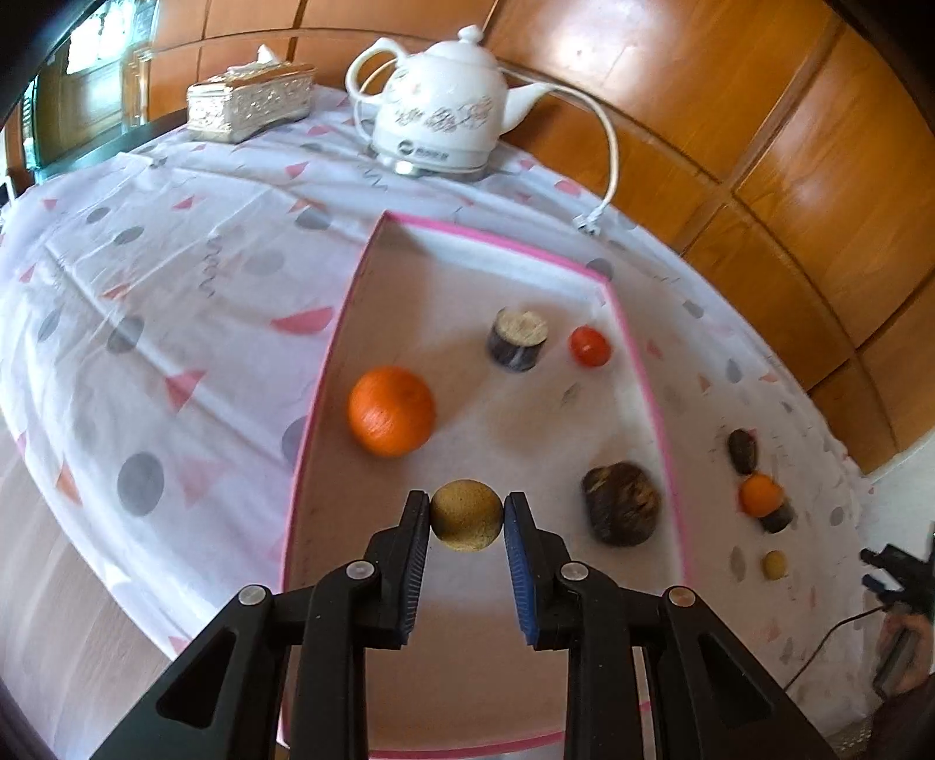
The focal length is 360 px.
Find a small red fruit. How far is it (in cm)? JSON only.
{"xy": [591, 346], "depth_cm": 22.9}
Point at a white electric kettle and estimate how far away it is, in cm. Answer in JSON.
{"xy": [439, 104], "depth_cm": 27.0}
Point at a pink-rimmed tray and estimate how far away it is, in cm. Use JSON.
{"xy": [328, 373], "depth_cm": 15.2}
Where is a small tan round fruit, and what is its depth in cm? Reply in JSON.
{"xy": [466, 514], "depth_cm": 10.7}
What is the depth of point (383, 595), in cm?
6.9
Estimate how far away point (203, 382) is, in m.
0.151
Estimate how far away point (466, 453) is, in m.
0.178
